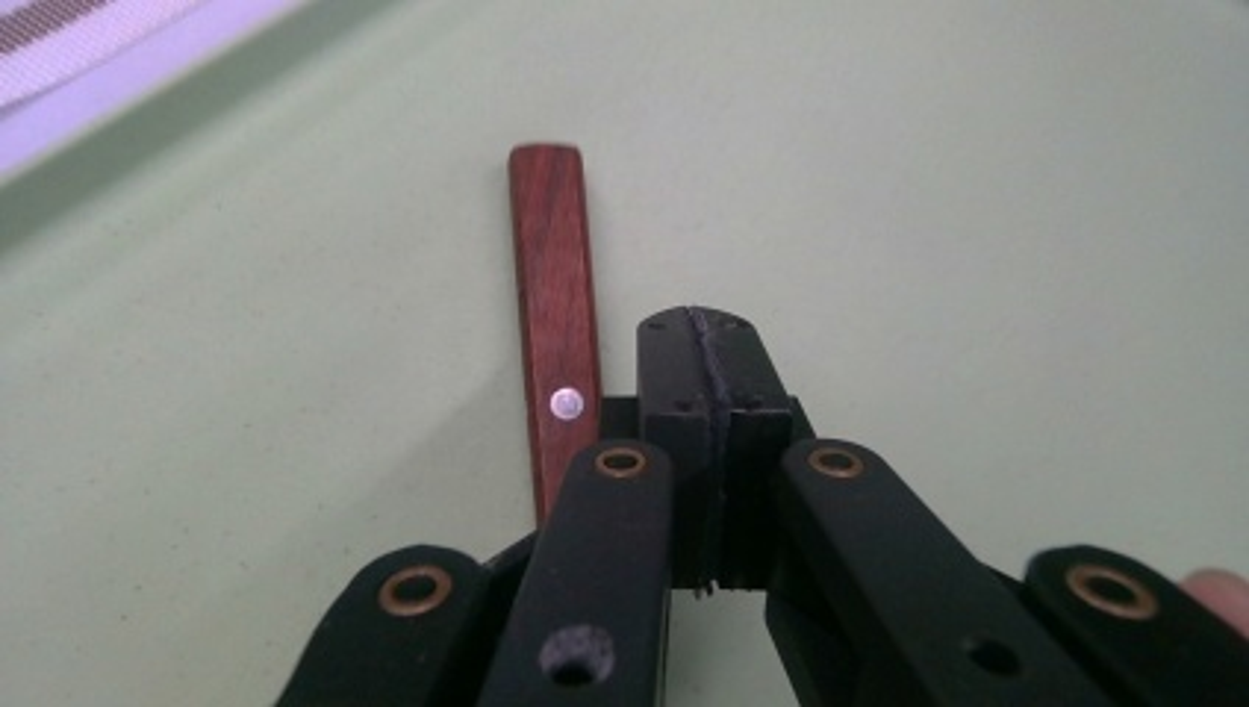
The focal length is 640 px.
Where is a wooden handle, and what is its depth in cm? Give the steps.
Location: (552, 296)
Endpoints: (523, 334), (597, 329)
Size in the image = sqrt((597 - 523)^2 + (334 - 329)^2) = 74 px
Physical size ≈ 1.6 cm
Distance = focal length * physical size / size in the image = 640 * 1.6 / 74 = 13.8 cm
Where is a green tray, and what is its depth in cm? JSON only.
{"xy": [955, 178], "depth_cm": 17.4}
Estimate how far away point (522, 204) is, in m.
0.14
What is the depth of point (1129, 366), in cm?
15.8
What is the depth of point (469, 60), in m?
0.16
